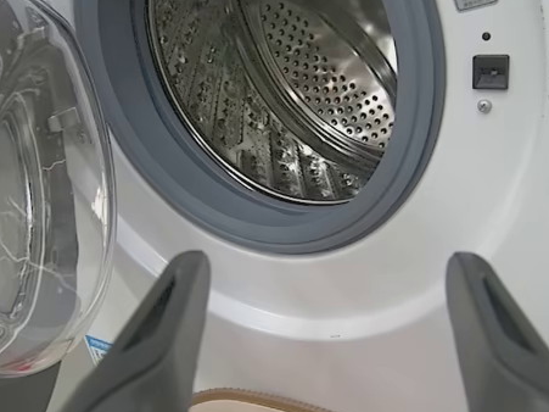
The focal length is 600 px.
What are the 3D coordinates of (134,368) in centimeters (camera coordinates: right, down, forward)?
(-2.0, 2.3, 8.4)

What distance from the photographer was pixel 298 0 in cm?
86.0

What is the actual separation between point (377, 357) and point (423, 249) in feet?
0.380

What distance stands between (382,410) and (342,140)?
17.74 inches

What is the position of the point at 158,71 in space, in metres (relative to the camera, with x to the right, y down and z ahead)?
(-0.128, -0.144, 0.655)

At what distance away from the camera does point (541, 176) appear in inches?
15.11

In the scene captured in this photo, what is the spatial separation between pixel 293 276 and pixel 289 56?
43.4 cm

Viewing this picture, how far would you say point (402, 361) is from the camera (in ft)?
1.695

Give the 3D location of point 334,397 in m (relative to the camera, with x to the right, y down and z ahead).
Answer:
(0.056, 0.190, 0.582)

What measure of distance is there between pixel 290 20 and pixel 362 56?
12.2 cm

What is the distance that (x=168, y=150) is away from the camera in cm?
62.8

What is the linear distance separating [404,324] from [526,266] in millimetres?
122

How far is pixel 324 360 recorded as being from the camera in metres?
0.567

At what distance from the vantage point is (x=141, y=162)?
24.06 inches

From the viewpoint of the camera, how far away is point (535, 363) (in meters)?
0.081

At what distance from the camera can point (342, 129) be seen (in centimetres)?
89.7

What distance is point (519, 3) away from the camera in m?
0.363

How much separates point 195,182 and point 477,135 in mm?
306
